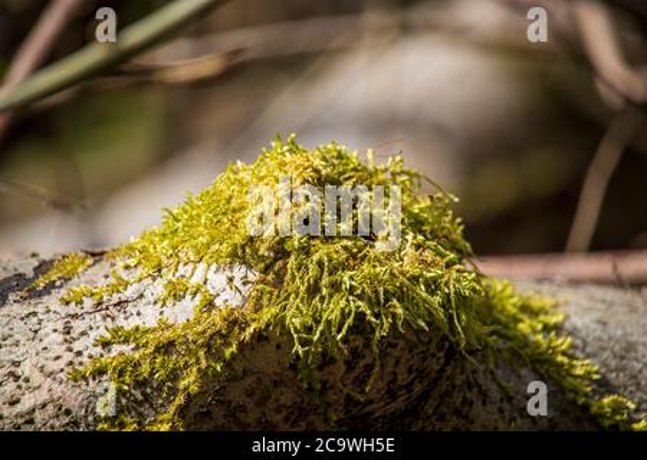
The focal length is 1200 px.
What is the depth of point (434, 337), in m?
0.23
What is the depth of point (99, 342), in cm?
22.8
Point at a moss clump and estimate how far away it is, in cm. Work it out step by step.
Position in the image: (319, 289)
Edges: (74, 289), (548, 302)
Size in the image = √((548 − 74)² + (302 − 289)²) = 474 px
Real size ≈ 9.1 cm
Depth = focal length × real size / size in the image = 1200 × 9.1 / 474 = 23.0 cm
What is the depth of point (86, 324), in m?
0.23
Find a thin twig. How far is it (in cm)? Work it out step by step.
Position in the image: (601, 177)
Edges: (571, 250), (630, 107)
Size in the image = √((630 − 571)² + (250 − 107)²) = 155 px
Real size ≈ 5.8 cm
Depth = focal length × real size / size in the image = 1200 × 5.8 / 155 = 44.9 cm
